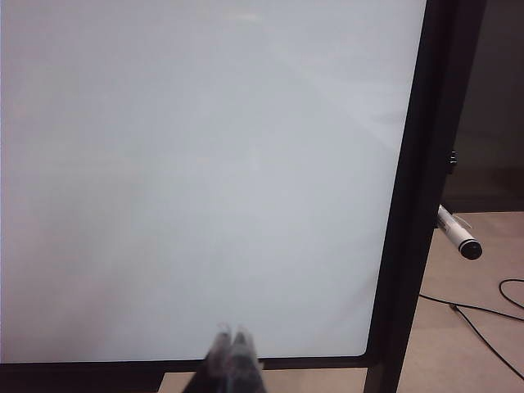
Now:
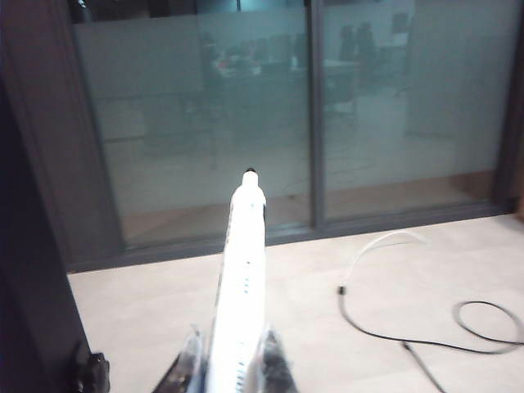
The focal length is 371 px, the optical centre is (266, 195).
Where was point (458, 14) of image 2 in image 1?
out of view
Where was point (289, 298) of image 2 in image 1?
hidden
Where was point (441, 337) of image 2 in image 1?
[487, 305]
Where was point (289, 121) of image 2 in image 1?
hidden
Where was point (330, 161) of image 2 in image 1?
hidden
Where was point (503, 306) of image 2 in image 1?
out of view
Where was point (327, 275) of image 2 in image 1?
hidden
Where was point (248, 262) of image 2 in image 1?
moved
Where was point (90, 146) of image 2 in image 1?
hidden
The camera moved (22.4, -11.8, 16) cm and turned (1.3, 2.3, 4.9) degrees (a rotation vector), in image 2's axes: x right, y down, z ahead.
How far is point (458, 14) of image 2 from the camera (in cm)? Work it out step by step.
Match in image 1: out of view, so can't triangulate
Depth by eye ≈ 180.4 cm
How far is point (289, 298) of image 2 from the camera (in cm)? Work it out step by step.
Match in image 1: hidden, so can't triangulate
Depth by eye ≈ 155.0 cm
